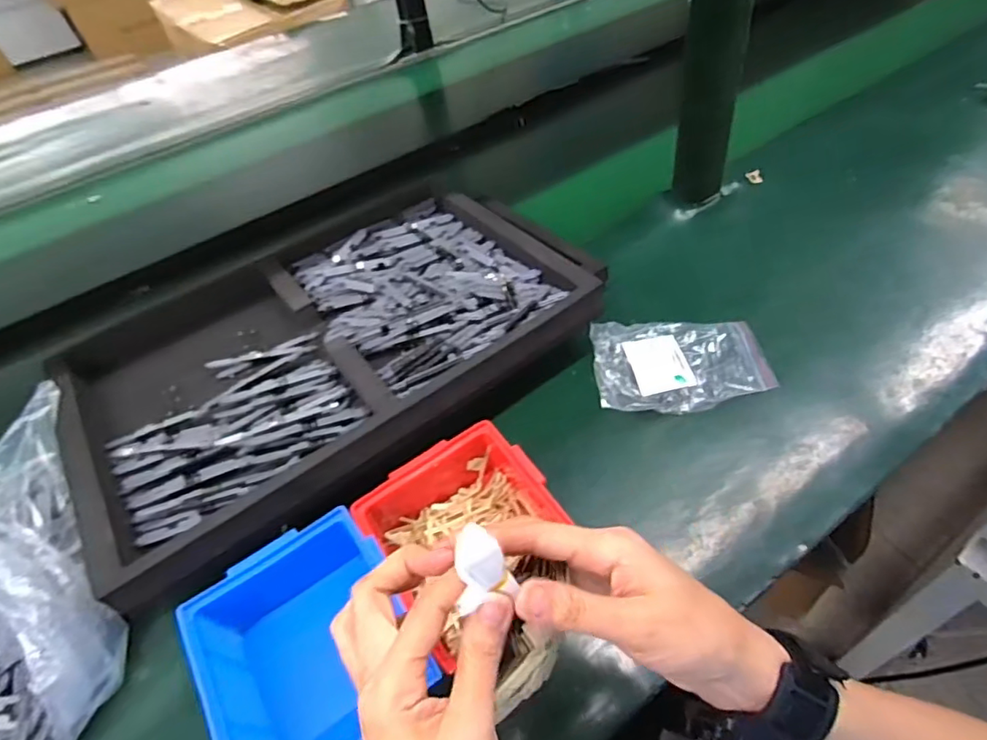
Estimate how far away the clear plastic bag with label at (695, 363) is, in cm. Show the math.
Endpoints: (593, 372), (773, 371)
Physical size ≈ 16.6 cm
Apparent size = √((773 − 593)² + (372 − 371)²) = 180 px
Focal length ≈ 570 px
Depth = focal length × physical size / apparent size = 570 × 16.6 / 180 = 52.6 cm
